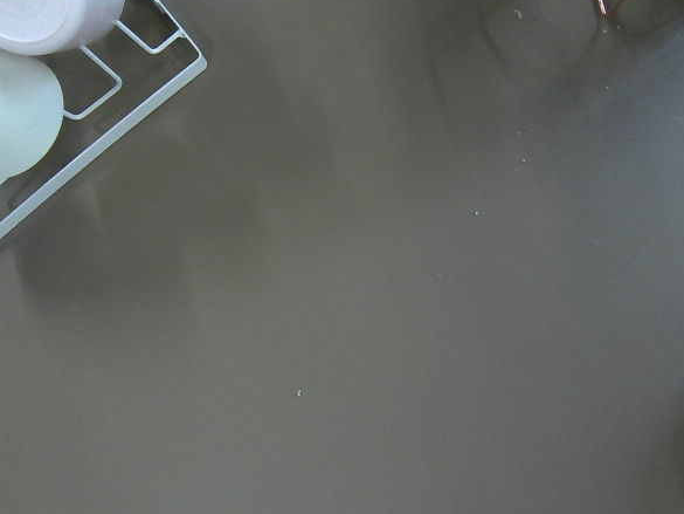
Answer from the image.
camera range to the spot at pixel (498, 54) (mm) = 397
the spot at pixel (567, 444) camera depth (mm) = 364
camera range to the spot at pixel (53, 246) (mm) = 407
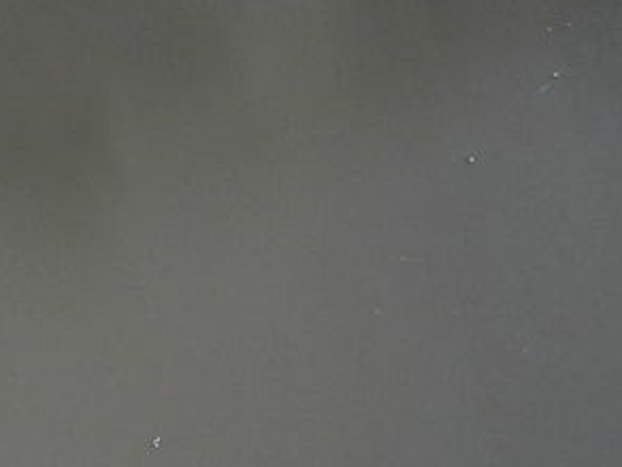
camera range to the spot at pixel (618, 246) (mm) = 428
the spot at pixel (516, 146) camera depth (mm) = 431
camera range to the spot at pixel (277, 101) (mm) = 431
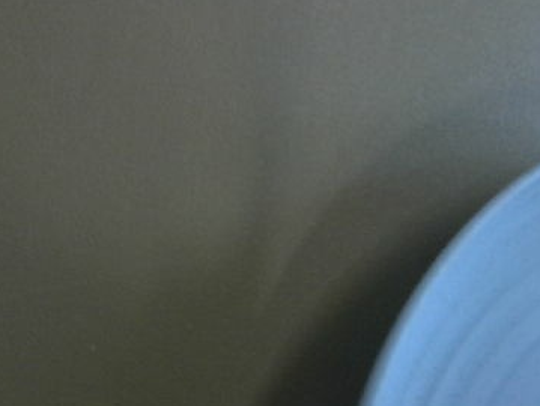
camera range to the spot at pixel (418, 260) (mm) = 182
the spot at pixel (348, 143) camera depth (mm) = 178
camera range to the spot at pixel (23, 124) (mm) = 155
